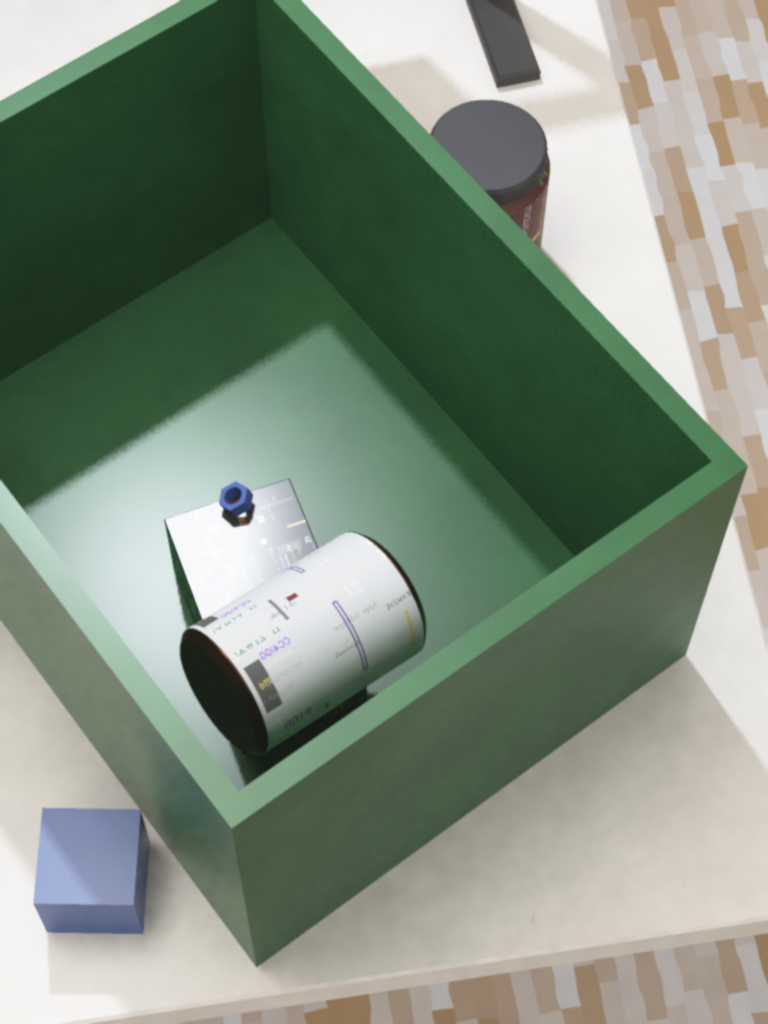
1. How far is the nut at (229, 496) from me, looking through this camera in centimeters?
Approximately 114.1 centimeters
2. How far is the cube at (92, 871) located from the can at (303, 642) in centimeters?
Approximately 16.6 centimeters
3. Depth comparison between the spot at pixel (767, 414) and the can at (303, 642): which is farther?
The spot at pixel (767, 414)
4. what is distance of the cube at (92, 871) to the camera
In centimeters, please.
Approximately 106.0 centimeters
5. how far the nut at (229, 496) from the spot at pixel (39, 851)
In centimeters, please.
Approximately 21.9 centimeters
